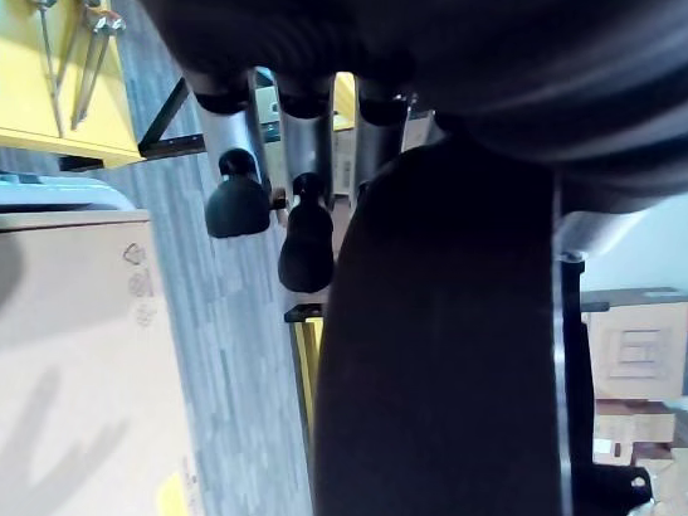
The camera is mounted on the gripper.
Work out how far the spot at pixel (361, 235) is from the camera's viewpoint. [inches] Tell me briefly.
The depth of the spot at pixel (361, 235) is 3.3 inches.

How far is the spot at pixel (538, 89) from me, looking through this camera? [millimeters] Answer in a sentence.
In camera coordinates, the spot at pixel (538, 89) has a depth of 55 millimeters.

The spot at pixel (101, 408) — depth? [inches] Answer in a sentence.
Looking through the camera, the spot at pixel (101, 408) is about 12.5 inches away.

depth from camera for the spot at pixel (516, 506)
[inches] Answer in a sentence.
From the viewpoint of this photo, the spot at pixel (516, 506) is 2.9 inches away.

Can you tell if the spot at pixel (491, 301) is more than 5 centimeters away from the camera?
yes

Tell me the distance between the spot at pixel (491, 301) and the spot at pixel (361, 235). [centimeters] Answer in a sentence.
The real-world distance between the spot at pixel (491, 301) and the spot at pixel (361, 235) is approximately 2.9 centimeters.

